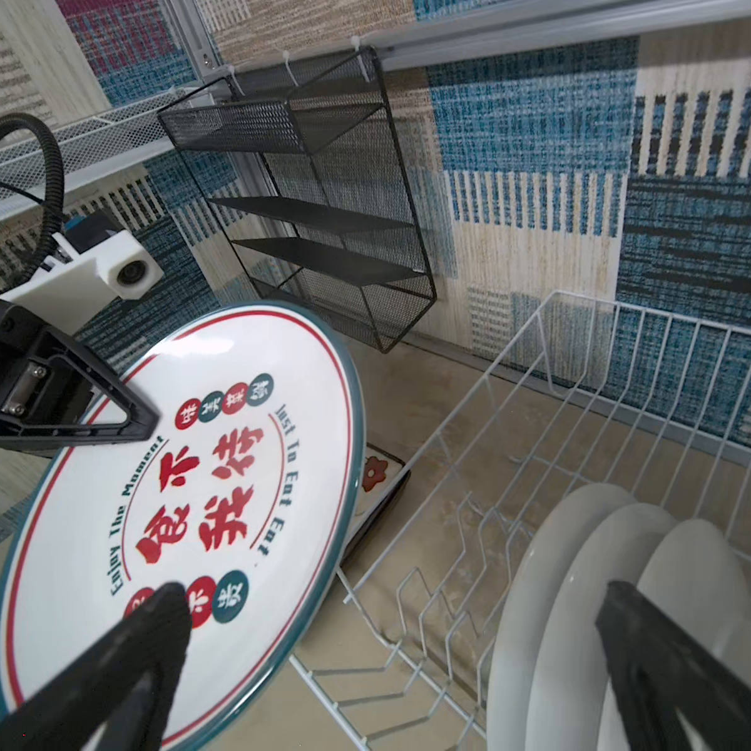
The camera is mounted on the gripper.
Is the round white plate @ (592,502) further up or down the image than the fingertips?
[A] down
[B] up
B
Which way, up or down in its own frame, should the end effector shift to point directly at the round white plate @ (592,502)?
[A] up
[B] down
B
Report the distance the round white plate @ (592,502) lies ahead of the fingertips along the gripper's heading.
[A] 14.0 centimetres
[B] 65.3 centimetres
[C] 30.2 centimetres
A
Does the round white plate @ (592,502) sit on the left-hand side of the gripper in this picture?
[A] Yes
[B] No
B
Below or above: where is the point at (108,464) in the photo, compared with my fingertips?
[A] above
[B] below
A
